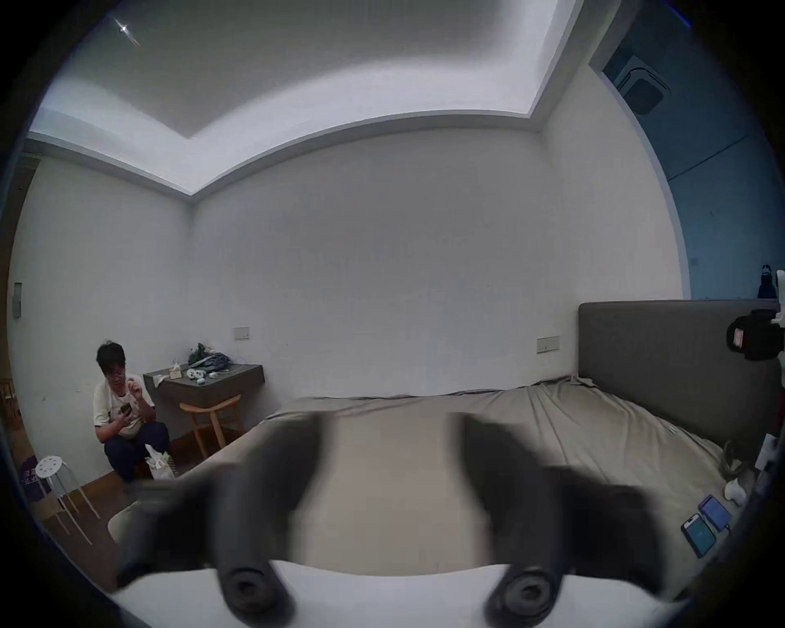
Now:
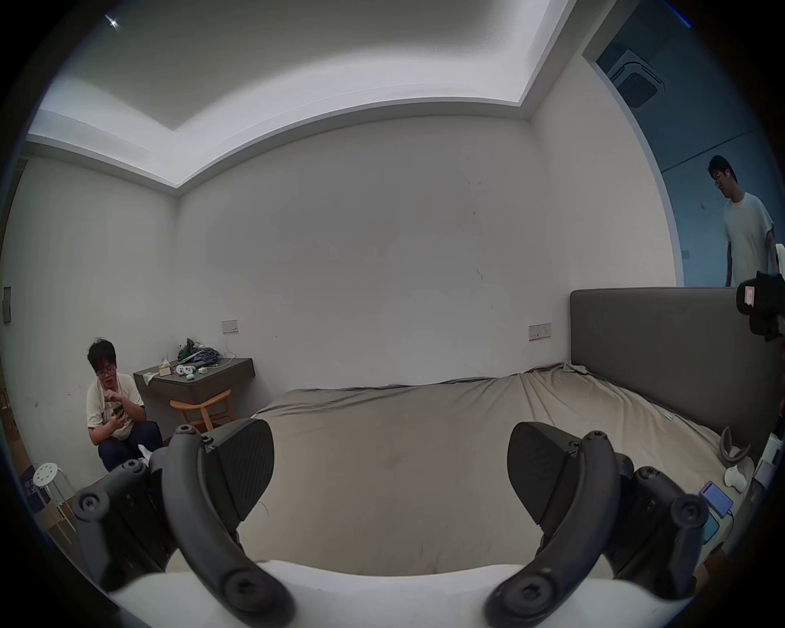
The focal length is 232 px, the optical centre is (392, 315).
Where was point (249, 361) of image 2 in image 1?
[259, 367]
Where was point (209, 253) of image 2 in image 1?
[222, 261]
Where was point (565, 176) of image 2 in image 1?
[574, 188]
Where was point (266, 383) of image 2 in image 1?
[276, 389]
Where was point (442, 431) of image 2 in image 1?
[448, 443]
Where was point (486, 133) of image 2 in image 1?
[495, 146]
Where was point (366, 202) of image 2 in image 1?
[377, 214]
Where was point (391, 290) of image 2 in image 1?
[401, 302]
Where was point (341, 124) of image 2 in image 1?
[353, 137]
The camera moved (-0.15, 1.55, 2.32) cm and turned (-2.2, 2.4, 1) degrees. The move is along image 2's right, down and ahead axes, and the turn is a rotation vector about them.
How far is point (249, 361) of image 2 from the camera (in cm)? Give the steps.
In image 1: (259, 367)
Lens distortion: too large to triangulate
Depth by eye ≈ 148.7 cm
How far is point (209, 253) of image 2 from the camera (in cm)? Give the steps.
In image 1: (222, 261)
Lens distortion: too large to triangulate
Depth by eye ≈ 149.3 cm
